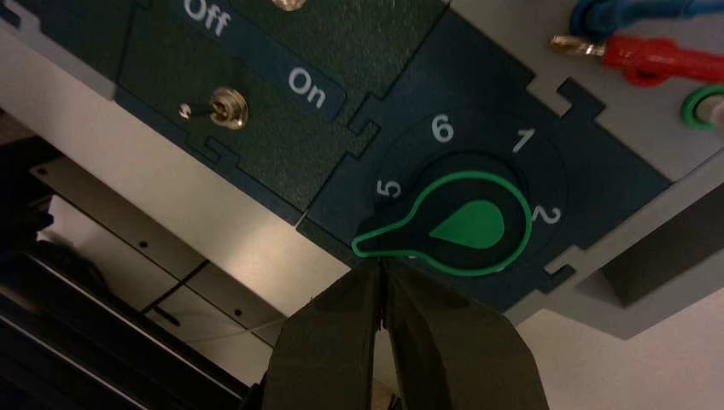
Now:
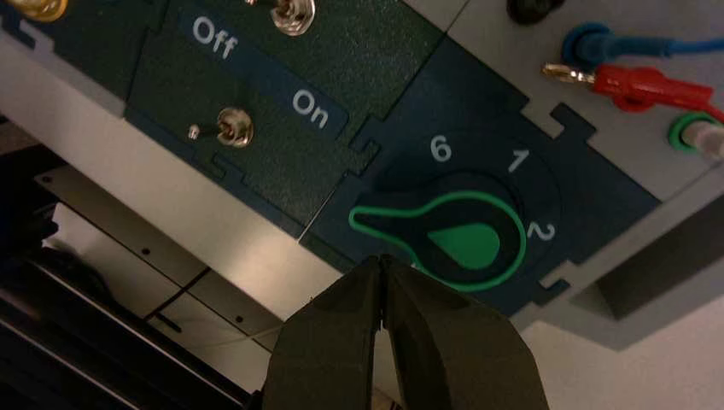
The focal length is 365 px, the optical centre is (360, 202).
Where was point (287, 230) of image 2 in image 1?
[284, 216]
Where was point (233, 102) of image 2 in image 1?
[227, 82]
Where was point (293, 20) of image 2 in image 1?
out of view
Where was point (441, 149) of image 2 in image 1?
[443, 129]
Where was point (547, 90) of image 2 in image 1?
[554, 64]
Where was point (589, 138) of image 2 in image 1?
[598, 116]
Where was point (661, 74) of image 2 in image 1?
[676, 44]
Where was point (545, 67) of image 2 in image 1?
[553, 39]
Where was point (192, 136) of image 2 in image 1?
[183, 115]
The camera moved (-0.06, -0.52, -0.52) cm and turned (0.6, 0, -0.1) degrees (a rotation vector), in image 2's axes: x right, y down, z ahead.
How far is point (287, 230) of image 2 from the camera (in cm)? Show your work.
In image 1: (284, 216)
Lens distortion: small
Corrected for the turn = (284, 216) rotated by (-0.6, 0, 0.1) degrees = (284, 220)
Parallax in y = 220 - 230 = -10 px
Pixels from centre = 220 - 202 = 18 px
Depth = (focal length · move down - pixels from centre · move ahead) / parallax = (365 · (-0.52) - 18 · (-0.52)) / (-10) = (-189.8 - (-9.36)) / (-10) = -180.44 / (-10) = 18.0 cm
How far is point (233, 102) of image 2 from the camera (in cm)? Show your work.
In image 1: (227, 82)
Lens distortion: small
Corrected for the turn = (227, 82) rotated by (-0.6, 0, 0.1) degrees = (228, 86)
Parallax in y = 86 - 102 = -16 px
Pixels from centre = 86 - 202 = -116 px
Depth = (focal length · move down - pixels from centre · move ahead) / parallax = (365 · (-0.52) - (-116) · (-0.52)) / (-16) = (-189.8 - 60.32) / (-16) = -250.12 / (-16) = 15.6 cm
